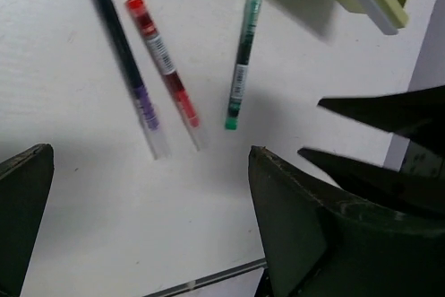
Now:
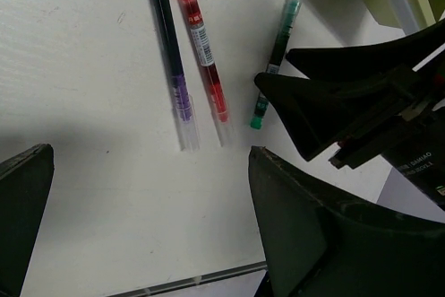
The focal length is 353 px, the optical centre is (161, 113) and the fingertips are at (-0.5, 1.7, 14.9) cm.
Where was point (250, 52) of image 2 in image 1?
[213, 55]
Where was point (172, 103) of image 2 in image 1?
[137, 114]
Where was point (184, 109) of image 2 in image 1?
[151, 119]
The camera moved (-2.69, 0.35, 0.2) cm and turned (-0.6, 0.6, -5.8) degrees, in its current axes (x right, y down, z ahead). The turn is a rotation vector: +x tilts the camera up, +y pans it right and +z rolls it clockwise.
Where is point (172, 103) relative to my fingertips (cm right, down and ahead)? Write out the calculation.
Match in image 1: (137, 114)
Lens distortion: small
Corrected for the turn = (137, 114) rotated by (0.6, -0.6, 5.8) degrees = (133, 108)
Shift in x = 133 − 172 = -39 px
Pixels from centre = 133 − 161 = -28 px
Depth = (focal length × move right − pixels from centre × move ahead) ÷ shift = (353 × (-2.69) − (-28) × 0.2) ÷ (-39) = (-949.57 − (-5.6)) ÷ (-39) = -943.97 ÷ (-39) = 24.2 cm
Right of the camera = (x − centre x) × depth ÷ focal length = (172 − 161) × 24.2 ÷ 353 = 0.8 cm
Down from the camera = (y − centre y) × depth ÷ focal length = (103 − 113) × 24.2 ÷ 353 = -0.7 cm
Offset = (right, down, depth) − fingertips = (0.8, -0.7, 24.2) − (-0.5, 1.7, 14.9) = (1.3, -2.4, 9.3) cm
Between the fingers? no
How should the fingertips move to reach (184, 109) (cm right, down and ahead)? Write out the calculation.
Match in image 1: (151, 119)
Lens distortion: small
Corrected for the turn = (151, 119) rotated by (0.6, -0.6, 5.8) degrees = (147, 114)
Shift in x = 147 − 184 = -37 px
Pixels from centre = 147 − 161 = -14 px
Depth = (focal length × move right − pixels from centre × move ahead) ÷ shift = (353 × (-2.69) − (-14) × 0.2) ÷ (-37) = (-949.57 − (-2.8)) ÷ (-37) = -946.77 ÷ (-37) = 25.6 cm
Right of the camera = (x − centre x) × depth ÷ focal length = (184 − 161) × 25.6 ÷ 353 = 1.7 cm
Down from the camera = (y − centre y) × depth ÷ focal length = (109 − 113) × 25.6 ÷ 353 = -0.3 cm
Offset = (right, down, depth) − fingertips = (1.7, -0.3, 25.6) − (-0.5, 1.7, 14.9) = (2.2, -2.0, 10.7) cm
Between the fingers? no
